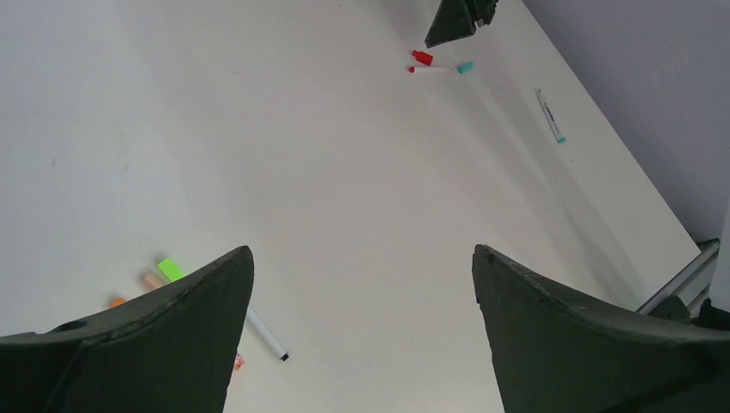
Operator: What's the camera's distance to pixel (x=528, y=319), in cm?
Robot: 9.8cm or so.
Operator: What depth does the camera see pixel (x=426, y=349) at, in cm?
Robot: About 41.5cm from the camera.
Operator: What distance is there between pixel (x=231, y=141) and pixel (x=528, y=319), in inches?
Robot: I get 15.9in.
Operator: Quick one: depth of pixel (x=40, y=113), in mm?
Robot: Looks like 372mm.
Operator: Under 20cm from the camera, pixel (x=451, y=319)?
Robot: nope
